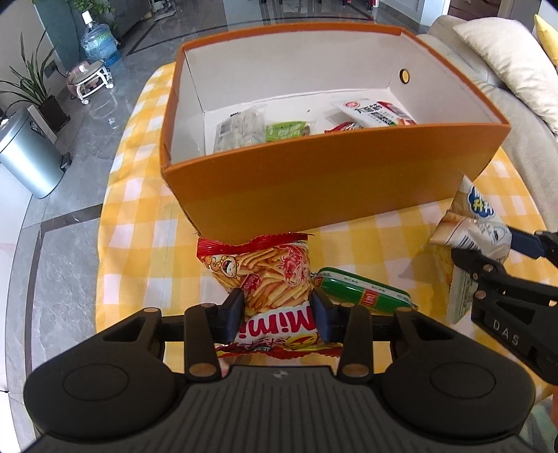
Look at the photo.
- Determine whether the red Mimi chips bag near [268, 275] is positioned at a distance of less than 28 cm from the camera. (yes/no)
- Yes
- What's the distance from my viewpoint to the green sausage stick near [362, 291]? Report lengths in cm. Reply in plain English.
- The distance between the lens and the green sausage stick near [362, 291] is 19.0 cm.
- Distance of the surface at [445, 198] from the lens? Report lengths in cm. Reply in plain English.
- Relative to the camera, the surface at [445, 198] sits at a depth of 24.2 cm.
- Estimate the camera's range to the orange box near [314, 181]. Report lengths in cm. Reply in plain English.
- The orange box near [314, 181] sits 17.3 cm from the camera.
- State how much farther from the camera the surface at [190, 63] is than the surface at [283, 275]. Report lengths in cm. Reply in plain English.
- The surface at [190, 63] sits deeper in the scene than the surface at [283, 275], by 10.5 cm.
